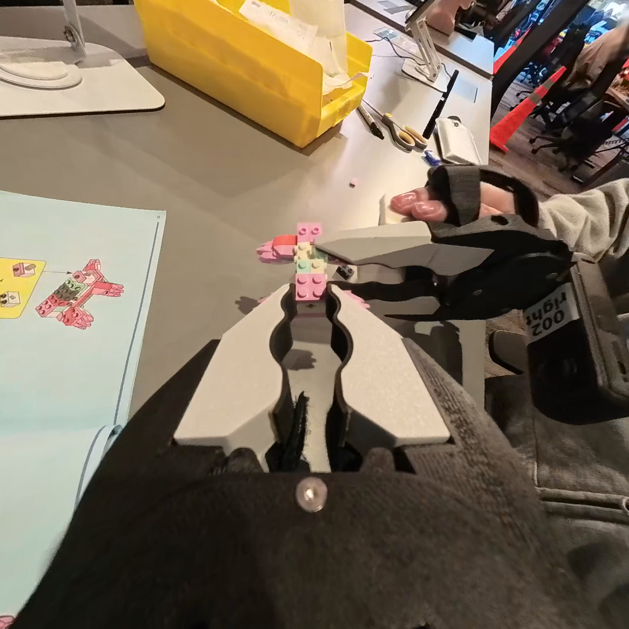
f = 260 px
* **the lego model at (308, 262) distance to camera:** 15 centimetres
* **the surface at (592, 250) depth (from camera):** 26 centimetres
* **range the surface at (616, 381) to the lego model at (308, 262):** 16 centimetres
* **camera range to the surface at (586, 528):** 15 centimetres
